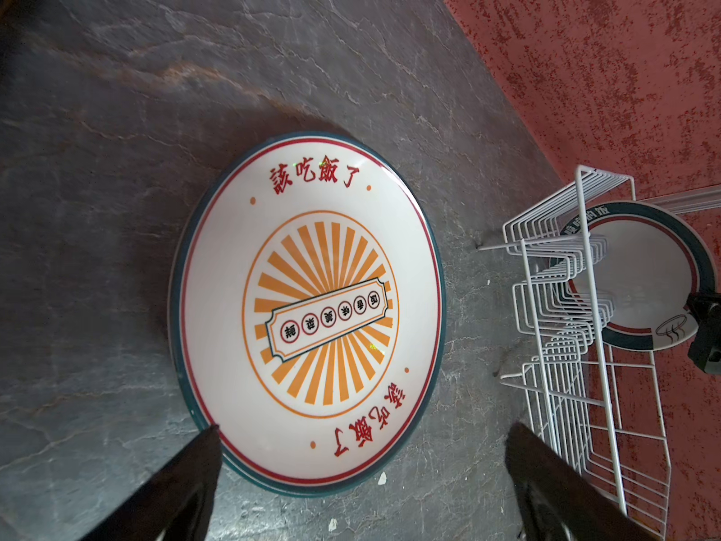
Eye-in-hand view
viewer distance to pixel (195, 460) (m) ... 0.082
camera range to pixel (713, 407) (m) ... 0.549
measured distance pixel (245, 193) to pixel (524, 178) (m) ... 0.469
